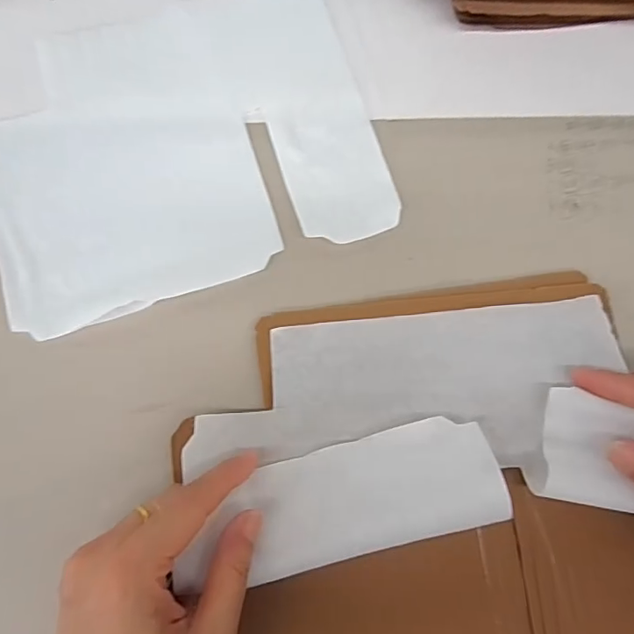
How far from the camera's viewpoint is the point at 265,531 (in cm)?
24.7

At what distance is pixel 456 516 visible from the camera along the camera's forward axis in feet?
0.81

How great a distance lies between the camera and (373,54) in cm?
31.8

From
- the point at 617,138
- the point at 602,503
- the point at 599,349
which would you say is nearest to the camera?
the point at 602,503

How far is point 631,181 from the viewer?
1.015ft

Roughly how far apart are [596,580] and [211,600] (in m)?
0.19

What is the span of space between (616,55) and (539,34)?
48mm

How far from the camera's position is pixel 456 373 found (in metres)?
0.28

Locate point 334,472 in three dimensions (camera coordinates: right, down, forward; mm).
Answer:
(8, 77, 254)

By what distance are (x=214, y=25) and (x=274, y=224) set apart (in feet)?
0.46

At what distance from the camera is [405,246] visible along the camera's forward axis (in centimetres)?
29.9

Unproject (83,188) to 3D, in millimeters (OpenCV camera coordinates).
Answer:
(-141, -77, 299)

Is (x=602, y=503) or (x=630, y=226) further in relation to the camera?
(x=630, y=226)

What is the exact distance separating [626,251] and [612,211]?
0.080 ft

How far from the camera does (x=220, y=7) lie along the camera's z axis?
324mm

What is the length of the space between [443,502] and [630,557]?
104 mm

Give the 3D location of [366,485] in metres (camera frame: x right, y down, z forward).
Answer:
(0.024, 0.082, 0.252)

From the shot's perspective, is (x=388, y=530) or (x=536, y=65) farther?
(x=536, y=65)

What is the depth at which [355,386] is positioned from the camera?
0.28 meters

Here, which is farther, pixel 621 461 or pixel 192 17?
pixel 192 17

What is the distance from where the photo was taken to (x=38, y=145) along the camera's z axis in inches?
11.75

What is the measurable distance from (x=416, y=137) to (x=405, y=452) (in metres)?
0.18

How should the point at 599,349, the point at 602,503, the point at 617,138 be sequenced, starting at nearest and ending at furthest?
the point at 602,503, the point at 599,349, the point at 617,138
